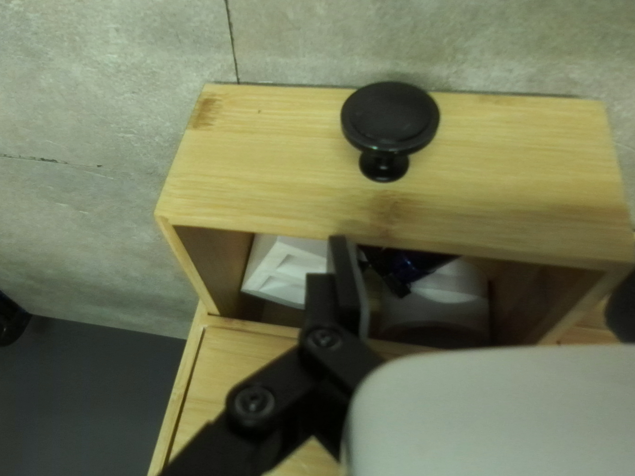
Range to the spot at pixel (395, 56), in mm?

That's 188 mm.

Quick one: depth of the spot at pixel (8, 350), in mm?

Approximately 548 mm.

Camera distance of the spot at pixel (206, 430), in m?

I'd say 0.093 m.

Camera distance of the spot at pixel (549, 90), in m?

Estimated at 0.192 m.

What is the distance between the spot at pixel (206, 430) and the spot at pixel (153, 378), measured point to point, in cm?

Just about 49.1 cm.

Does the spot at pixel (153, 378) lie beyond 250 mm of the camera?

yes

